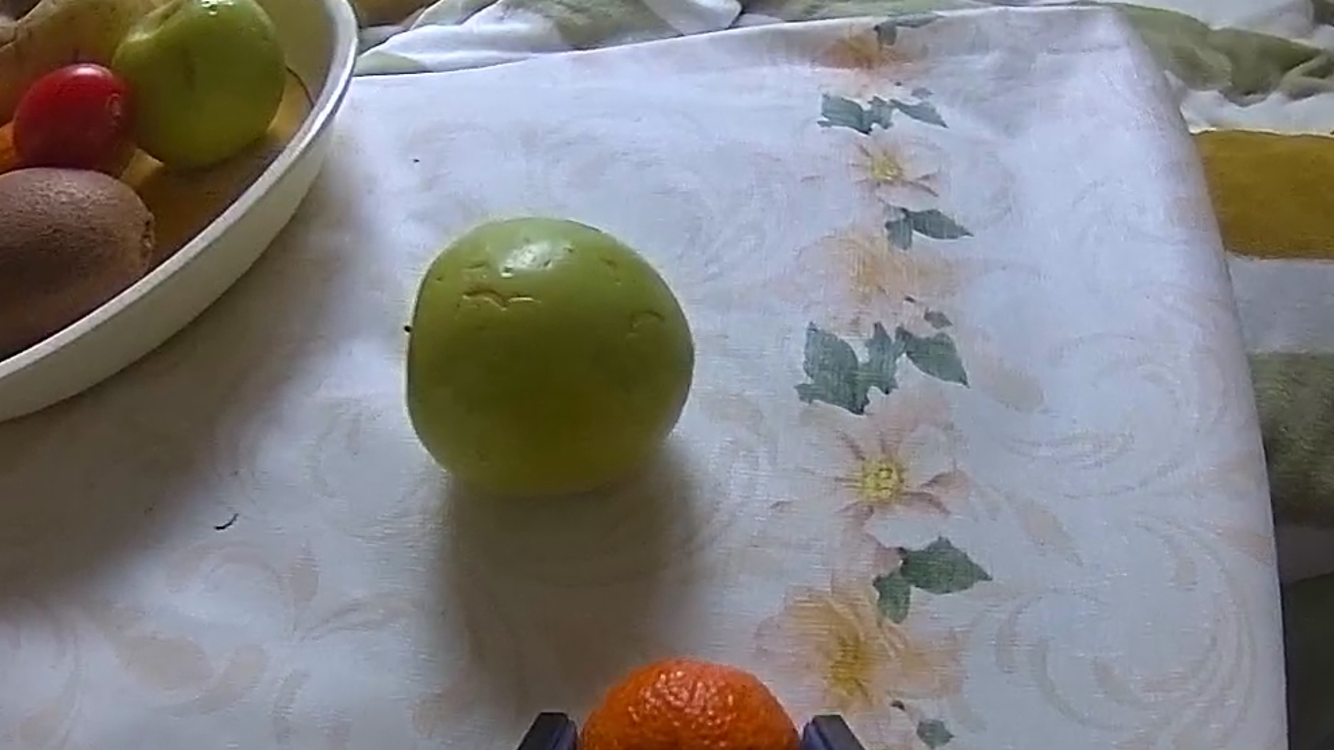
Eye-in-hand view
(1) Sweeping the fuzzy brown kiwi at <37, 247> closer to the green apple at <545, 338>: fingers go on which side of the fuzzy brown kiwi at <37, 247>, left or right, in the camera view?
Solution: left
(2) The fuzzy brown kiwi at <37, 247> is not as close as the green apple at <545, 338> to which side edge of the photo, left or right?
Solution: right
